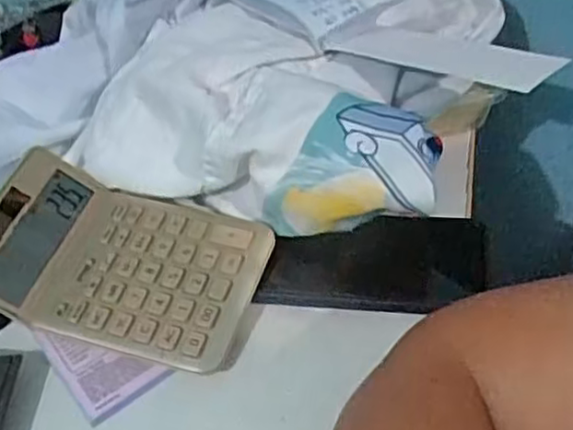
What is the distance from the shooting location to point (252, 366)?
0.400 m

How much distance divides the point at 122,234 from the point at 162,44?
0.146 metres

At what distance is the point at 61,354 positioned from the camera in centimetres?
40.8

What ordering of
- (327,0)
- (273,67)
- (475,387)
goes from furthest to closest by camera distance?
(327,0) → (273,67) → (475,387)

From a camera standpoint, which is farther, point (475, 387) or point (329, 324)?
point (329, 324)

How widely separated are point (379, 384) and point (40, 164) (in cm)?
27.2

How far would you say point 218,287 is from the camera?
411 millimetres

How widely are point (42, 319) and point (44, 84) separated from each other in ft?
0.662

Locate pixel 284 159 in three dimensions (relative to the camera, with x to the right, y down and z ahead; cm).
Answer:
(-0.1, -3.3, 41.3)

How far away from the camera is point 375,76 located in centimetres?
46.4

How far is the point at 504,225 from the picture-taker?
0.707 m

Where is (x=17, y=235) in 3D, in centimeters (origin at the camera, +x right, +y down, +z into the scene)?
(-16.6, 1.3, 42.8)

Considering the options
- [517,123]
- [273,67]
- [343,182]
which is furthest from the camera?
[517,123]

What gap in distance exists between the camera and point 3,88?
0.525 metres

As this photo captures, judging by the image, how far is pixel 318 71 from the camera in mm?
473

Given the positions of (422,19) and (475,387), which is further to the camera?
(422,19)

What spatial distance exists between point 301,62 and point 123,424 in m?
0.260

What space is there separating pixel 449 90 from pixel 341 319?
0.185 metres

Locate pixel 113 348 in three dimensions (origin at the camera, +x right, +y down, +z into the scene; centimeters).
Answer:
(-10.0, 7.7, 39.8)

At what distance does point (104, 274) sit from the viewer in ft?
1.398

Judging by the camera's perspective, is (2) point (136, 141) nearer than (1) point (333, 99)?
No

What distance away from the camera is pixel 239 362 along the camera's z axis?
0.403m

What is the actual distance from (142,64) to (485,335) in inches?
11.63
